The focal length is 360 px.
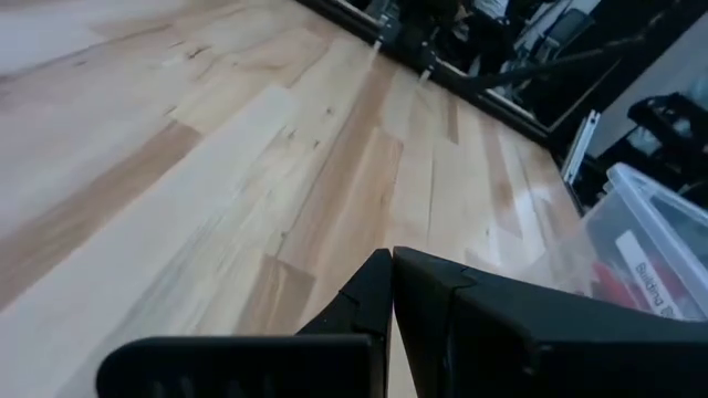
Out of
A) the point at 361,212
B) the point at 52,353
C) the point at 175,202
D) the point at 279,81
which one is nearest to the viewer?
the point at 52,353

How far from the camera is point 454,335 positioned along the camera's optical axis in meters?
0.058

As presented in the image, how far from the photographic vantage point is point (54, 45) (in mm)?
337

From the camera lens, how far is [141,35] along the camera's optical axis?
42.6 cm

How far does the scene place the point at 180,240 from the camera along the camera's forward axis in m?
0.248

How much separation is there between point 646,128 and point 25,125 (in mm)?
1047

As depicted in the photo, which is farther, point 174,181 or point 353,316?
point 174,181

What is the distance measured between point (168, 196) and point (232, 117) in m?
0.150

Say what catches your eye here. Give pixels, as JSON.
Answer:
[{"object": "basket", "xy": [653, 226]}]

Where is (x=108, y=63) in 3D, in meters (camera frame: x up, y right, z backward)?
(0.140, -0.250, -0.356)

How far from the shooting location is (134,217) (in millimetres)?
244

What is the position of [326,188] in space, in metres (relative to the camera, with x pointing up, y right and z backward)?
(0.014, -0.032, -0.377)

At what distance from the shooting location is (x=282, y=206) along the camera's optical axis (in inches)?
12.73

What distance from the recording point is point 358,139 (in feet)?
1.623

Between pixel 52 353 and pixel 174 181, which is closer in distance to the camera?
pixel 52 353

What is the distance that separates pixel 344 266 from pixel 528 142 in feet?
2.275

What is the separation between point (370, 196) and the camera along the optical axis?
407 mm

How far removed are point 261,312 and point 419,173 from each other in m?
0.328
